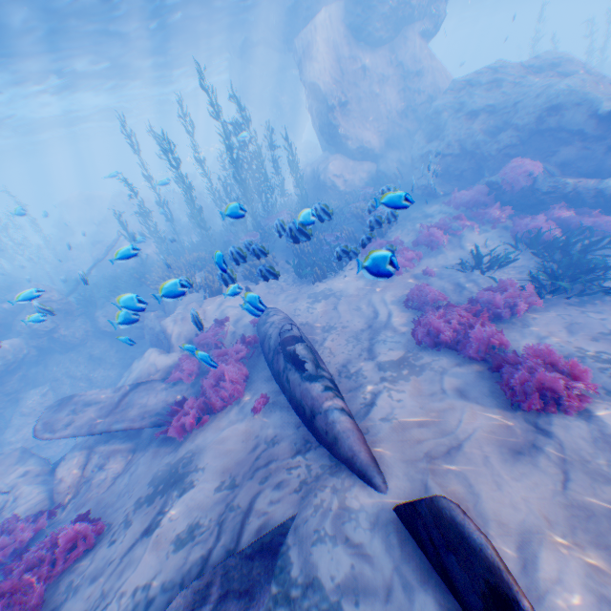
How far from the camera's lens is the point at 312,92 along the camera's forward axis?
1762 cm

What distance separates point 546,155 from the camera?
12180 millimetres

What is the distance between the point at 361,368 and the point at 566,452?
13.0ft

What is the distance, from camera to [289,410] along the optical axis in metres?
6.53

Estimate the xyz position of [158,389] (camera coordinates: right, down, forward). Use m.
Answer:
(-4.24, 2.40, 8.77)

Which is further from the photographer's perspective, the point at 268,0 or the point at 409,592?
the point at 268,0

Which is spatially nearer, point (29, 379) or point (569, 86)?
point (569, 86)

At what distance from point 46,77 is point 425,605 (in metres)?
32.2

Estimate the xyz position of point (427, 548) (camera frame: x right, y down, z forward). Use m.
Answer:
(1.12, 2.24, 2.81)

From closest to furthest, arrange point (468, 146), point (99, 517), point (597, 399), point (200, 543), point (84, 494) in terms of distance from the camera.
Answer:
1. point (200, 543)
2. point (597, 399)
3. point (99, 517)
4. point (84, 494)
5. point (468, 146)

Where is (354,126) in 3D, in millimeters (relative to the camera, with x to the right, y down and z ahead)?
(2982, -10858, 18531)

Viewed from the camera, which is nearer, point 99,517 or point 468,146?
point 99,517

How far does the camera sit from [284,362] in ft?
24.0

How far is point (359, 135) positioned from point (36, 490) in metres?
21.1

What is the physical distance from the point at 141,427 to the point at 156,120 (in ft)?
208

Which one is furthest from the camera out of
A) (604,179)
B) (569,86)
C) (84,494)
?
(569,86)

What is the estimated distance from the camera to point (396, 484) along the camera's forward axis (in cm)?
379

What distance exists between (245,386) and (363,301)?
489 centimetres

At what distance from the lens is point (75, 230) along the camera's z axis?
3741cm

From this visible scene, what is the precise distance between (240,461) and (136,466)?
339 cm

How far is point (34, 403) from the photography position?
14.2 meters

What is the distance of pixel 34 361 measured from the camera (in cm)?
1513

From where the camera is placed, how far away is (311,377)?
6.23 meters
